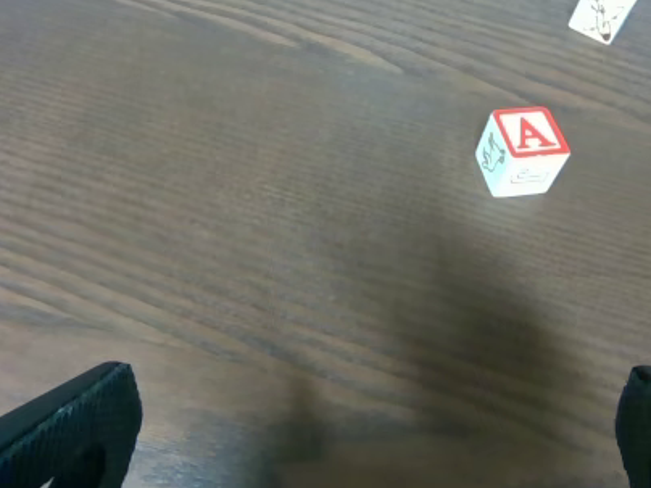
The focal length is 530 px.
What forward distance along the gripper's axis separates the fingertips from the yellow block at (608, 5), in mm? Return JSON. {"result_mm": 274}
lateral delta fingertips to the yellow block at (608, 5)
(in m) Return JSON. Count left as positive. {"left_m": -0.145}
